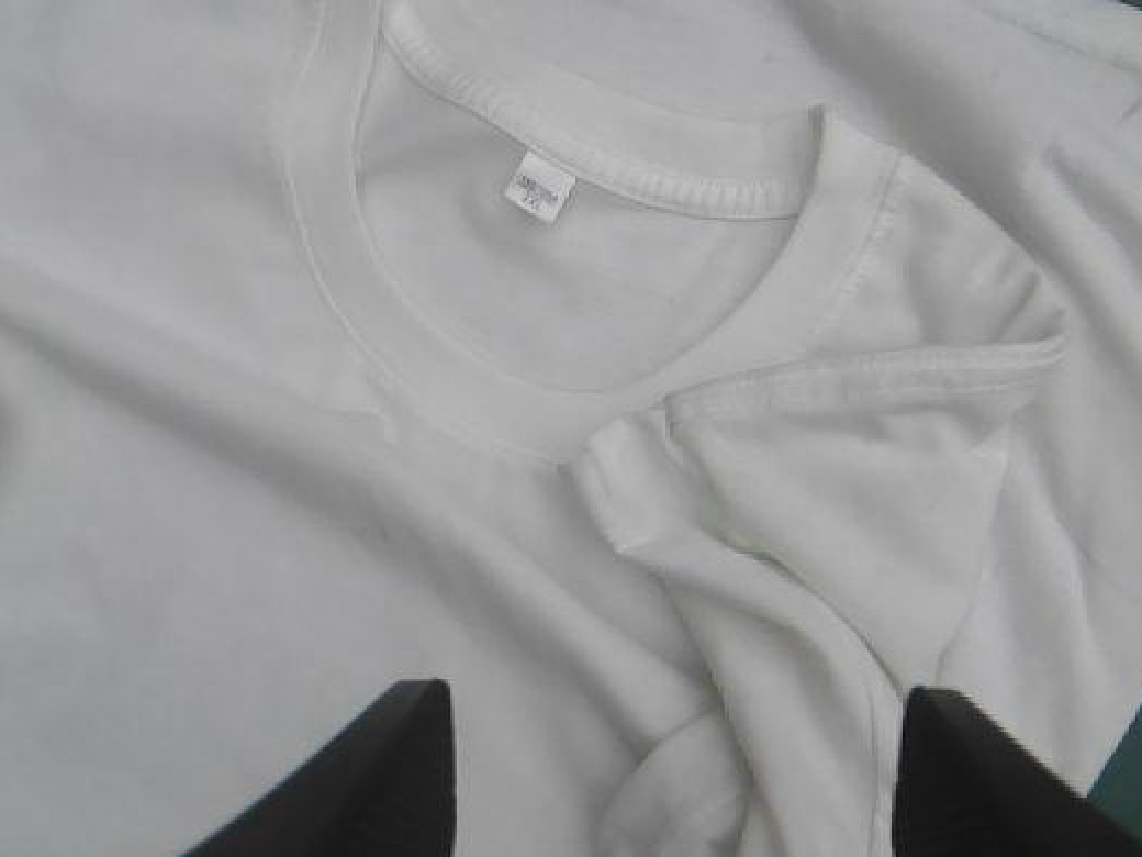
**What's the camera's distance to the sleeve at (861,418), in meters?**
0.28 m.

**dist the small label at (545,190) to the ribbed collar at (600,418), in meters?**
0.07 m.

